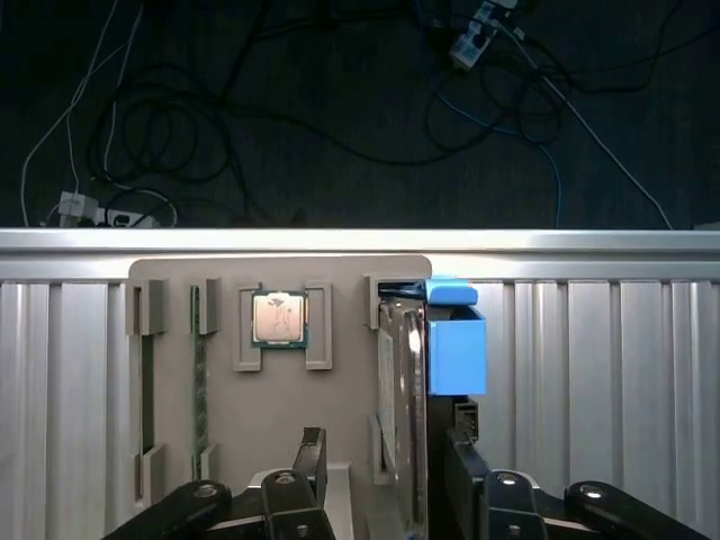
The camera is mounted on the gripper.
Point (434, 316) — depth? 0.158m.
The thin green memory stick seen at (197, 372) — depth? 0.282m.
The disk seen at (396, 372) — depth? 0.191m.
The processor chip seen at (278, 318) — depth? 0.292m.
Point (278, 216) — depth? 1.149m.
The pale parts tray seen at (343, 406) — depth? 0.303m.
